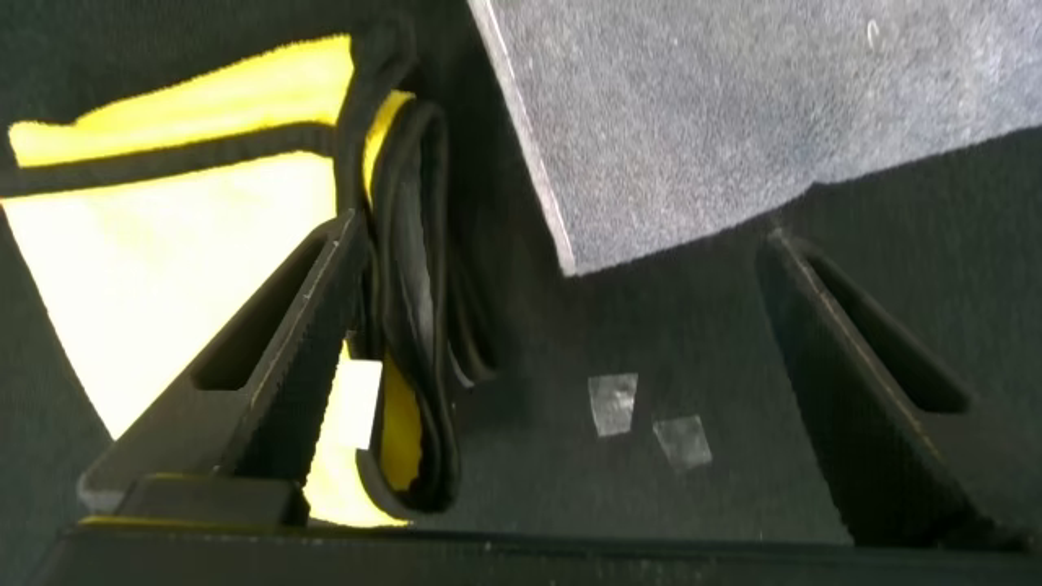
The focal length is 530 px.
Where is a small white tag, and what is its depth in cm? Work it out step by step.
Pixel: (355, 381)
Opposite edges: (343, 447), (360, 361)
Span in pixels = sqrt((360 - 343)^2 + (447 - 361)^2) = 88 px
True span: about 2.4 cm
Depth = focal length * true span / span in pixels = 530 * 2.4 / 88 = 14.5 cm
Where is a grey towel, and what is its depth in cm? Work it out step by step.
Pixel: (696, 104)
Opposite edges: (520, 136), (990, 136)
Span in pixels = 990 - 520 = 470 px
True span: about 17.1 cm
Depth = focal length * true span / span in pixels = 530 * 17.1 / 470 = 19.3 cm
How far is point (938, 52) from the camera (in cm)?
18.2
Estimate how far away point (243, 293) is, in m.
0.179
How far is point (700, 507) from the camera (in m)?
0.233
